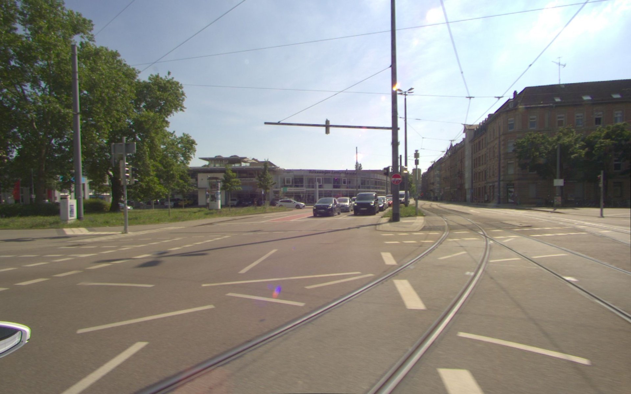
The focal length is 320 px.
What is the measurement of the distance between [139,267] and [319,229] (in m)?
9.32

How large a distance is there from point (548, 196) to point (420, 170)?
40611 mm

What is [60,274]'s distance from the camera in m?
6.45

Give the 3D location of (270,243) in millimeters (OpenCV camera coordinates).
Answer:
(-1540, 1299, 10893)

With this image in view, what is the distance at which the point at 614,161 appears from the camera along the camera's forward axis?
50.1 m

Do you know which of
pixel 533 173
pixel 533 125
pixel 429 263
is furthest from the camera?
pixel 533 125

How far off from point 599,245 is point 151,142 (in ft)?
130

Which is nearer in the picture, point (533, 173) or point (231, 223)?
point (231, 223)

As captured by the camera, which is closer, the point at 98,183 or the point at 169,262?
the point at 169,262

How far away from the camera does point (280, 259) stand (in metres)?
7.73

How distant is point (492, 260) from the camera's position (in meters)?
7.81

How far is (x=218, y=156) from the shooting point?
73.7 metres

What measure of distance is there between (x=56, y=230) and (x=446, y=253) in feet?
56.1

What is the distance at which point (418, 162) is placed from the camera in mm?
24358

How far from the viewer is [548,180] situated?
52.1m

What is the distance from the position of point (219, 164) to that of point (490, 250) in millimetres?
69673

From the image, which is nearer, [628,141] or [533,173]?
[628,141]

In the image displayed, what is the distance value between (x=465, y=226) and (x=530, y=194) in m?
45.7

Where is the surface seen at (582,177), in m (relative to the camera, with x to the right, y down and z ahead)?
(38.71, -3.58, 46.85)

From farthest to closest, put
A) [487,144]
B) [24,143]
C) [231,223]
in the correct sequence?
[487,144] → [24,143] → [231,223]

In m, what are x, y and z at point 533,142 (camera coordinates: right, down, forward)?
(29.89, -7.93, 44.35)

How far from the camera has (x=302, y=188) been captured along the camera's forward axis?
2664 inches

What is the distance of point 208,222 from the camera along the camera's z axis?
21.5m
